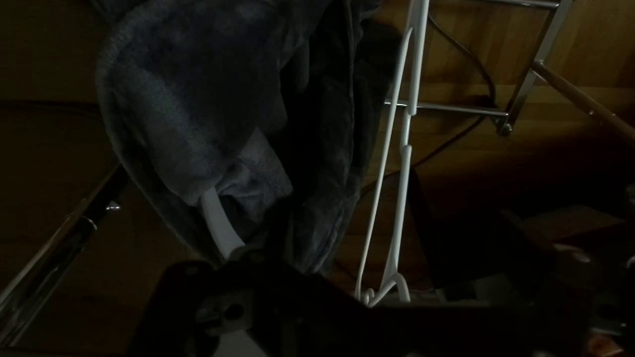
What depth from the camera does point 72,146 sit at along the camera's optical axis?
21.95 inches

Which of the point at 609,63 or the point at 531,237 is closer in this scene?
the point at 531,237

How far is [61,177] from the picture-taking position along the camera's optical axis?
0.593 meters

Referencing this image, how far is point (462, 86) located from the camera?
98.6cm

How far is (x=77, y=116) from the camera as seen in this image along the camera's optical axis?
0.529 m

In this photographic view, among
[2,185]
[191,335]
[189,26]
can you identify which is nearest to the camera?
[191,335]

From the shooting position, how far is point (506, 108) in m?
0.913

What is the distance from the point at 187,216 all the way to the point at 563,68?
105.1 centimetres

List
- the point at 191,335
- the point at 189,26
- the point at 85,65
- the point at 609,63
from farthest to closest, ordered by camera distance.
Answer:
the point at 609,63 > the point at 85,65 > the point at 189,26 > the point at 191,335

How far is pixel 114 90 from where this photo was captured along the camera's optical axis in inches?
8.94

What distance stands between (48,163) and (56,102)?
0.390ft

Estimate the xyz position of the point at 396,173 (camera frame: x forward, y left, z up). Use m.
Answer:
(1.141, -0.240, 0.019)

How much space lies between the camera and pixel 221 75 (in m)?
0.240

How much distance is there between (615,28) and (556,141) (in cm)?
31.7

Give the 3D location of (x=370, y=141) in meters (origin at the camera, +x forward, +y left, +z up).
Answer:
(0.648, -0.091, 0.069)

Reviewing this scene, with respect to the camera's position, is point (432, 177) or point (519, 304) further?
point (432, 177)

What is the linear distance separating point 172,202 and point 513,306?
0.811 metres

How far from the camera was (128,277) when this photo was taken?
0.791m

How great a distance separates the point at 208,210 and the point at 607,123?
68.6 cm

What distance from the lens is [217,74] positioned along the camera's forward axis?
0.237 metres

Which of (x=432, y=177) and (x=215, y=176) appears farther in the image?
(x=432, y=177)

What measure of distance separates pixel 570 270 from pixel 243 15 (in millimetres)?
258

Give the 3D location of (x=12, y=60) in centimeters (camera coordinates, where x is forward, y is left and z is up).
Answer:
(48.3, 40.8, 15.8)
